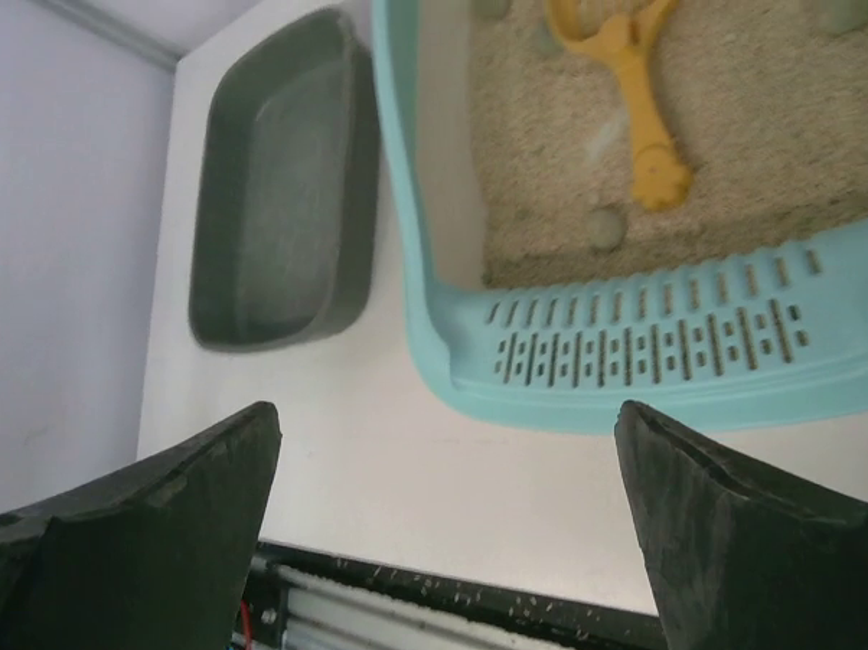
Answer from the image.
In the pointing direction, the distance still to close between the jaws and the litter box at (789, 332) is 3.1 in.
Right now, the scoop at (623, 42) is 13.5 in from the gripper tips.
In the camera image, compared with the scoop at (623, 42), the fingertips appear lower.
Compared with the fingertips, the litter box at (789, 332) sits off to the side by 6.0 in right.
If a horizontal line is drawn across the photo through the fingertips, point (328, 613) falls below it.
